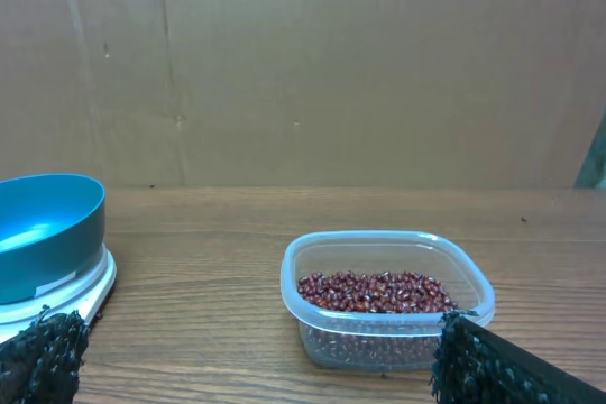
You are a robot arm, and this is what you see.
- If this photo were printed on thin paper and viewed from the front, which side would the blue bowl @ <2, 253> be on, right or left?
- left
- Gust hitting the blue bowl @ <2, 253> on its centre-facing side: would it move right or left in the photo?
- left
